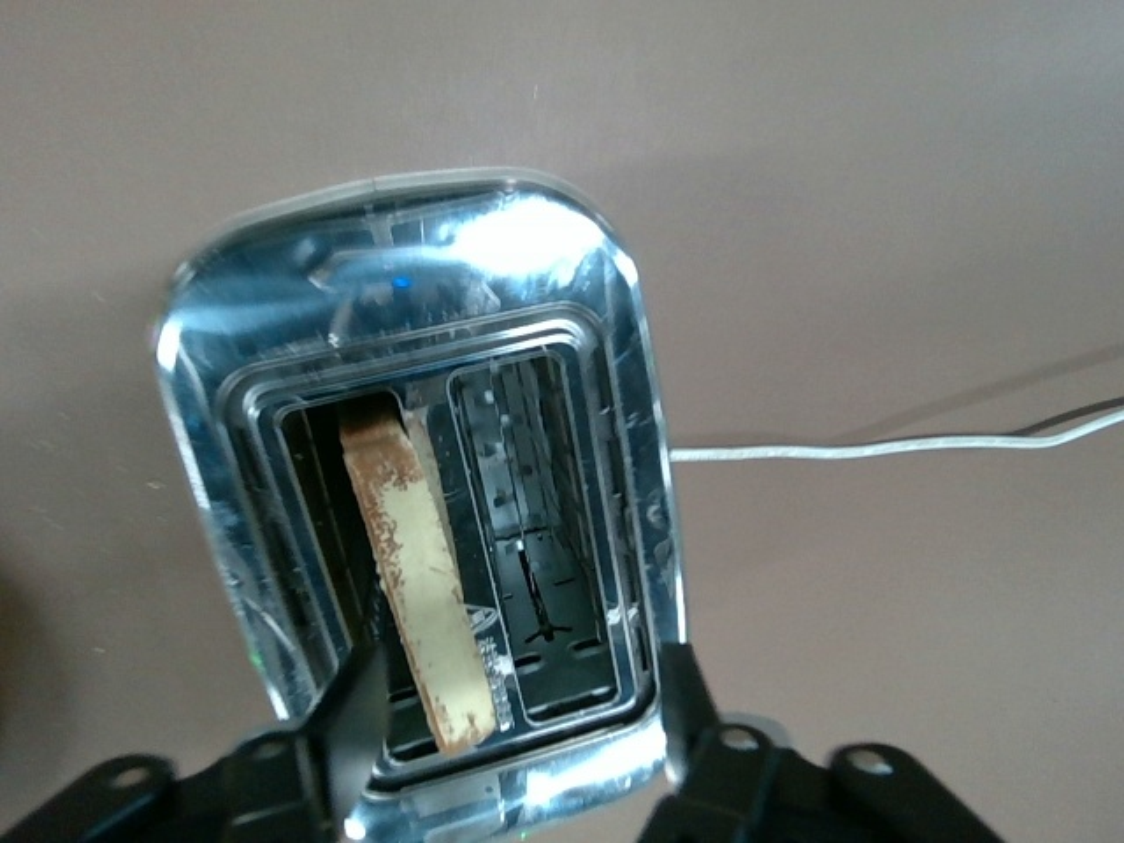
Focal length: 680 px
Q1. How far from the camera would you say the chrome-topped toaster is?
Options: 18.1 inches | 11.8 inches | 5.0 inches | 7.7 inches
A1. 7.7 inches

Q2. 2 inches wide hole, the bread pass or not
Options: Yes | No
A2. Yes

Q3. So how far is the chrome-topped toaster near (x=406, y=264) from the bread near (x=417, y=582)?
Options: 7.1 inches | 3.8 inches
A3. 3.8 inches

